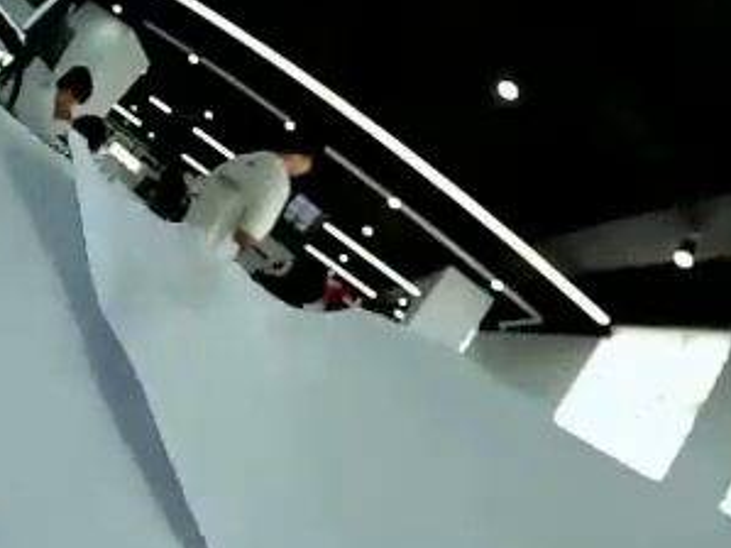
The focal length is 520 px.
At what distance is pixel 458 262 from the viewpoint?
19.774 ft

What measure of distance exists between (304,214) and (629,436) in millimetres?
2951

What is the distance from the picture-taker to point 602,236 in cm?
365.5

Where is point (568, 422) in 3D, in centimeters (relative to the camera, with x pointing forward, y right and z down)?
(432.6, 185.1, 133.8)

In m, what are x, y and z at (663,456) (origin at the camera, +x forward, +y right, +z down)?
(3.025, 2.085, 1.244)

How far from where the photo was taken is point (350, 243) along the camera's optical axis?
6.801m

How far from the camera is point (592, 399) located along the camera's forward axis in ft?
13.833

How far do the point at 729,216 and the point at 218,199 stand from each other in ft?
9.051

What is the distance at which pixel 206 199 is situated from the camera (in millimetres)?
2339

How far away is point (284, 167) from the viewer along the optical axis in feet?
7.720

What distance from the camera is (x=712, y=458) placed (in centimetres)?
257.5

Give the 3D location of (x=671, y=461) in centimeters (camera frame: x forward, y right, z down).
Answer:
(292.9, 208.9, 124.9)

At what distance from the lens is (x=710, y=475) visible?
2499 millimetres

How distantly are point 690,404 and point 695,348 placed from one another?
576 mm

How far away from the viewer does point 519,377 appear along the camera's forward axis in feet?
18.634

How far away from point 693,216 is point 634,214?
0.492m

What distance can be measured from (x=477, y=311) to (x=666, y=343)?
2666mm
